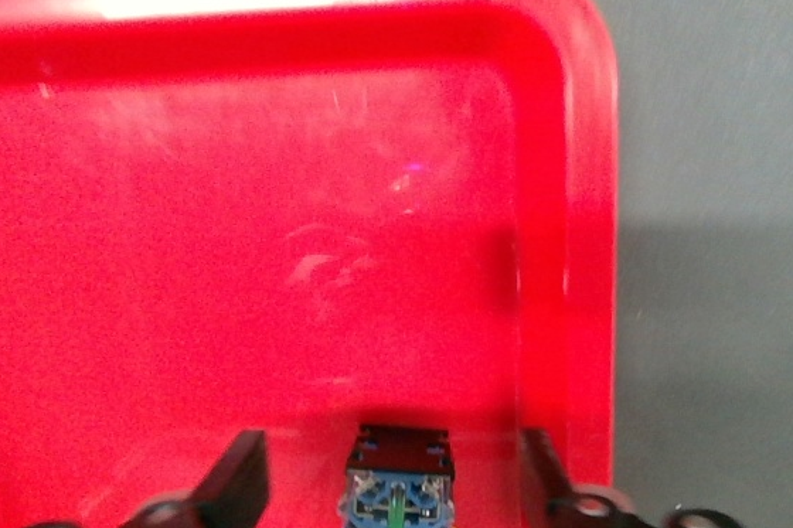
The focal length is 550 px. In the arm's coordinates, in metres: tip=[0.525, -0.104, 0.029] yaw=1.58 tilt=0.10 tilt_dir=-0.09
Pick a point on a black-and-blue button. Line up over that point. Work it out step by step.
Black-and-blue button: at (400, 506)
Spot straight below the gripper: (398, 447)
Offset right in the picture ~ 0.001 m
Offset up in the picture ~ -0.014 m
Picture right, in the arm's axes = (cos(yaw), sin(yaw)) = (cos(1.58), sin(1.58)) = (-0.009, 1.000)
Picture up, in the arm's axes = (-sin(yaw), cos(yaw)) = (-1.000, -0.009)
Move = offset right * picture right + offset up * picture up = 0.001 * (-0.009, 1.000) + (-0.014) * (-1.000, -0.009) = (0.014, 0.001) m
Target = tip + move = (0.525, -0.104) + (0.014, 0.001) = (0.539, -0.103) m
Distance to move = sqrt(0.014**2 + 0.001**2) = 0.014 m
Lined up already (within 0.02 m)? 0.014 < 0.02, so yes
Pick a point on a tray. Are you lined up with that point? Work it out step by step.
Tray: at (584, 205)
Spot straight below the gripper: (398, 447)
Offset right in the picture ~ 0.055 m
Offset up in the picture ~ 0.079 m
Picture right, in the arm's axes = (cos(yaw), sin(yaw)) = (cos(1.58), sin(1.58)) = (-0.009, 1.000)
Picture up, in the arm's axes = (-sin(yaw), cos(yaw)) = (-1.000, -0.009)
Move = offset right * picture right + offset up * picture up = 0.055 * (-0.009, 1.000) + 0.079 * (-1.000, -0.009) = (-0.079, 0.054) m
Target = tip + move = (0.525, -0.104) + (-0.079, 0.054) = (0.446, -0.050) m
Distance to move = sqrt((-0.079)**2 + 0.054**2) = 0.096 m
Lined up (within 0.02 m)? 0.096 >= 0.02, so no
